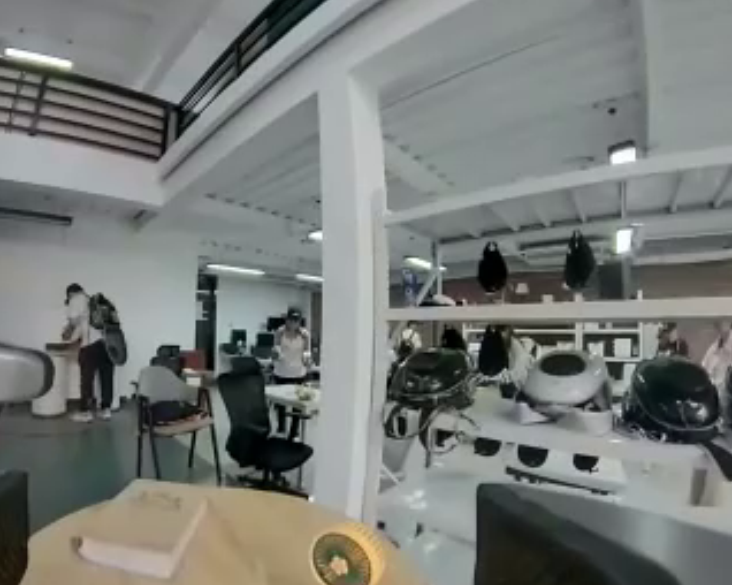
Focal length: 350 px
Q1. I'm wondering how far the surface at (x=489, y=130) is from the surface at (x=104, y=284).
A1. 4.314 m

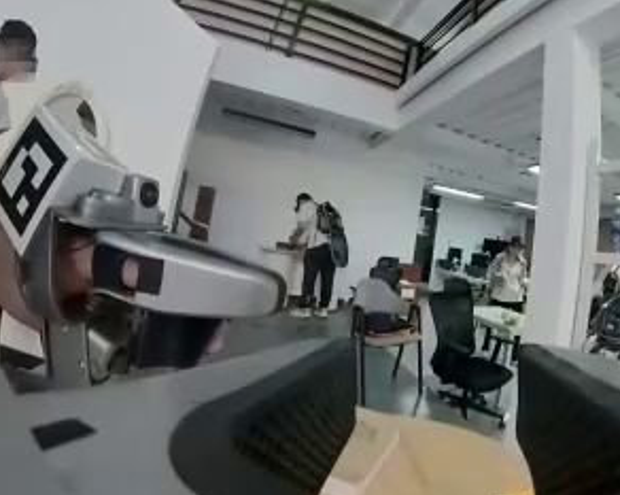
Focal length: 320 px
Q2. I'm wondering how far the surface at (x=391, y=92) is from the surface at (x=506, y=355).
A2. 3.024 m

